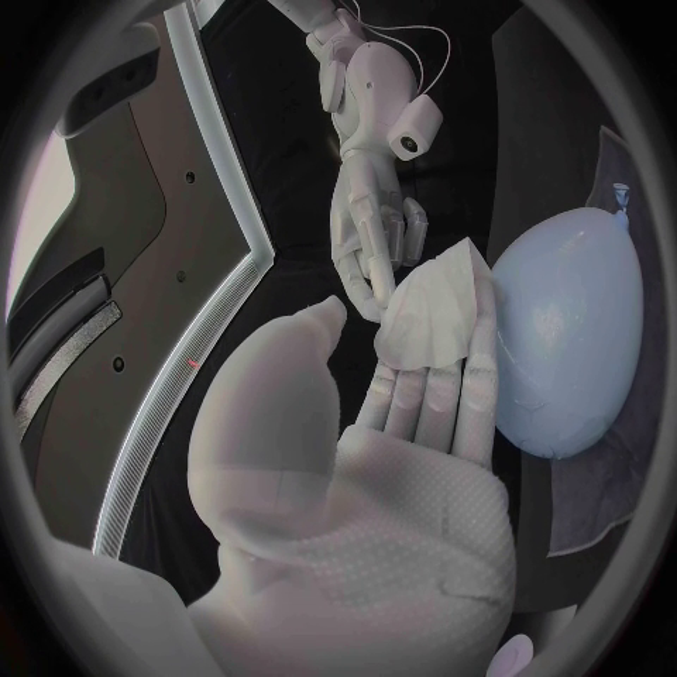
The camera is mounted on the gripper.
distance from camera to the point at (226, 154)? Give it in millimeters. About 991 millimeters.
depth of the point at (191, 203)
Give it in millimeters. I'd estimate 900 millimeters.
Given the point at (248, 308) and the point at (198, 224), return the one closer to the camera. The point at (198, 224) is closest.
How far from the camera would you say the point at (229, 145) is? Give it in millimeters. Close to 980 millimeters.
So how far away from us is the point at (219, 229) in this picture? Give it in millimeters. Estimated at 1122 millimeters.
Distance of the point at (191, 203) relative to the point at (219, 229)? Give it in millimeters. I get 258 millimeters.
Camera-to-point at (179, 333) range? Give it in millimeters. Roughly 1021 millimeters from the viewpoint.
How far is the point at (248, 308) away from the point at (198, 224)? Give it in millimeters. Around 620 millimeters, point to point.
